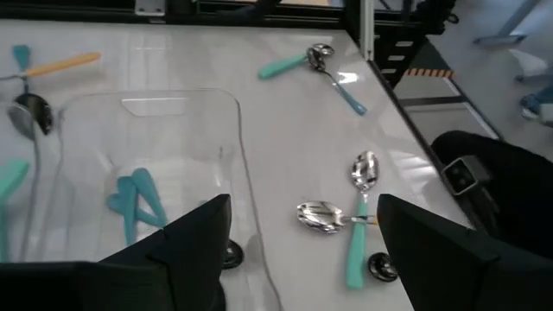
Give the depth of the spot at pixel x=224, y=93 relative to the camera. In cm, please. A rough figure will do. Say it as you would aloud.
forty-five centimetres

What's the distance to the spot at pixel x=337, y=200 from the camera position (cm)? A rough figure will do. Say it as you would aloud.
thirty-six centimetres

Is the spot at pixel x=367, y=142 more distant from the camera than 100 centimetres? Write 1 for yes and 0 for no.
0

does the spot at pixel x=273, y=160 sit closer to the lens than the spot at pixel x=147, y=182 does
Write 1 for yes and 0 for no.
0

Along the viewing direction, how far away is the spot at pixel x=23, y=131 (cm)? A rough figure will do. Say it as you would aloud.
thirty-five centimetres

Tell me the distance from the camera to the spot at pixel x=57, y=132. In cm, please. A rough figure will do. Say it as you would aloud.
thirty-six centimetres

